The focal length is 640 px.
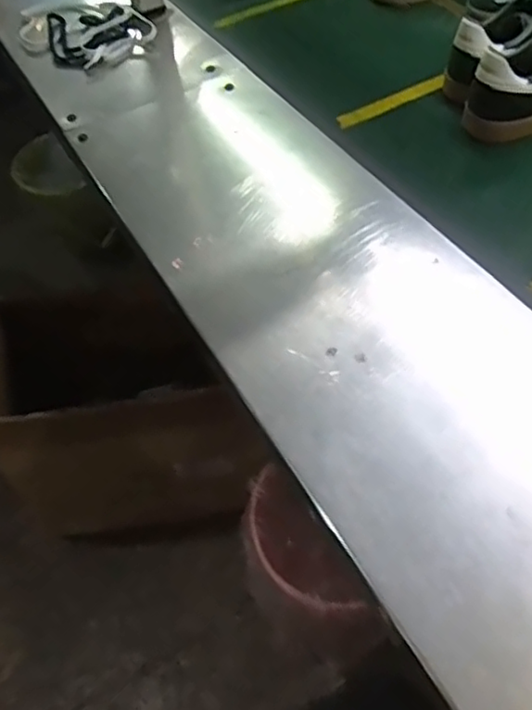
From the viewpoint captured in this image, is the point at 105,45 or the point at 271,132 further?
the point at 105,45

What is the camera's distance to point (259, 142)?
0.772 m

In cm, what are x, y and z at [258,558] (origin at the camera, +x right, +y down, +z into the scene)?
(-1.0, 28.6, 93.3)

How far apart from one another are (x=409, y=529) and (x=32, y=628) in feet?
2.925

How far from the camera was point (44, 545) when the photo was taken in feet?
3.822

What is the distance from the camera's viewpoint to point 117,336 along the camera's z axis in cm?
132.8

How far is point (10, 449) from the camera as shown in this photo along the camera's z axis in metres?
1.038

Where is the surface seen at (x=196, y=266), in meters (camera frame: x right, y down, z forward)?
(-0.071, -0.090, 0.655)

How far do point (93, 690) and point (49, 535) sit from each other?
264 millimetres

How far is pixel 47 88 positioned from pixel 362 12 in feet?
1.787

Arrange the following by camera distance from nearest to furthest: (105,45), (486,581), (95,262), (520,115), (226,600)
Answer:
(486,581)
(520,115)
(105,45)
(226,600)
(95,262)

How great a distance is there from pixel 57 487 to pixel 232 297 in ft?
2.030

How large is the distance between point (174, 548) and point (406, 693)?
670 millimetres

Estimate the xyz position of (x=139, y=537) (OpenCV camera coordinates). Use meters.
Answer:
(-0.216, 0.311, 1.140)

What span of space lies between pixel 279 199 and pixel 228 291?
0.637ft

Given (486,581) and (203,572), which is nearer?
(486,581)

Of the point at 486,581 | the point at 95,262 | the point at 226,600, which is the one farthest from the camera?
the point at 95,262

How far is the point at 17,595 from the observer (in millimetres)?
1150

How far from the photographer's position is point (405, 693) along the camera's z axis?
21.01 inches

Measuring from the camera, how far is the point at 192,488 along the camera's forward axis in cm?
108.6

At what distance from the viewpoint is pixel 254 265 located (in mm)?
649

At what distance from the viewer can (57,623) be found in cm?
112.5

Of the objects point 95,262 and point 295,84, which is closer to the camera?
point 295,84
